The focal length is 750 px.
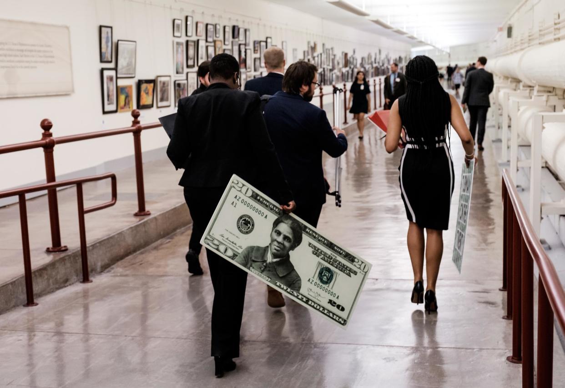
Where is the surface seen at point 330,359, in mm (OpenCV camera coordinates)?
(251, 861, 3941)

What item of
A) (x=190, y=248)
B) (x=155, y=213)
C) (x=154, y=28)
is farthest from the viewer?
(x=154, y=28)

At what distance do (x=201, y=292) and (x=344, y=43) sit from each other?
26595 millimetres

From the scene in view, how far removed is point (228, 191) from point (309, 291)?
0.72m

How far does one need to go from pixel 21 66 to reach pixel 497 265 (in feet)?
19.1

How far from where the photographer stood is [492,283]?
17.5 ft

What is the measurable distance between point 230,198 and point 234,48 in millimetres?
13345

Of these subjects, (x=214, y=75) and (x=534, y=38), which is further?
(x=534, y=38)

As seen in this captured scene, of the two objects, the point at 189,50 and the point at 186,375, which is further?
the point at 189,50

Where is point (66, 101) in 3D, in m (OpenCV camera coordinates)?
(-2.81, -1.20, 9.80)

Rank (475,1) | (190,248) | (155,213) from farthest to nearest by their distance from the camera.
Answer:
(475,1) > (155,213) > (190,248)

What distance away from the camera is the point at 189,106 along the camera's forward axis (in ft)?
12.3

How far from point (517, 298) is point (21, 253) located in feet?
12.4

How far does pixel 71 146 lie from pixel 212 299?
5491 millimetres

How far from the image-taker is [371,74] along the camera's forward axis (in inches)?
1496

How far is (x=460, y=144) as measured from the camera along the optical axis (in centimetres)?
1739

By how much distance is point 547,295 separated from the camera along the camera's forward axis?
203cm

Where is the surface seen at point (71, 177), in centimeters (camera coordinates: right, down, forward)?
(-275, -21, 981)

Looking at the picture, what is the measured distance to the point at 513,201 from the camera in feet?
11.7

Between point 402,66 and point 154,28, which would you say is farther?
point 402,66

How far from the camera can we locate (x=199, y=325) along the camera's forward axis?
180 inches

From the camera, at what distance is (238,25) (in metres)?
16.9

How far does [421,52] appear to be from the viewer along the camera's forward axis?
247ft
